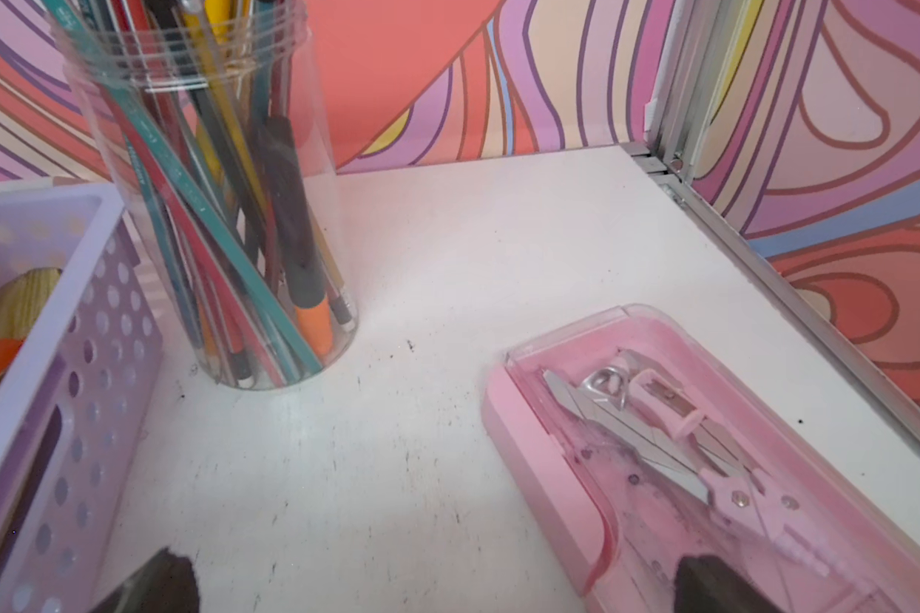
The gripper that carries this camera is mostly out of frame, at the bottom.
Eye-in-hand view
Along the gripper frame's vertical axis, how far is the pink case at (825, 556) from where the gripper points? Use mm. down by 62 millimetres
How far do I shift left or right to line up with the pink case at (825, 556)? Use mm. right by 130 millimetres
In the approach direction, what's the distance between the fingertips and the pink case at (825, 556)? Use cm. 5.5 centimetres
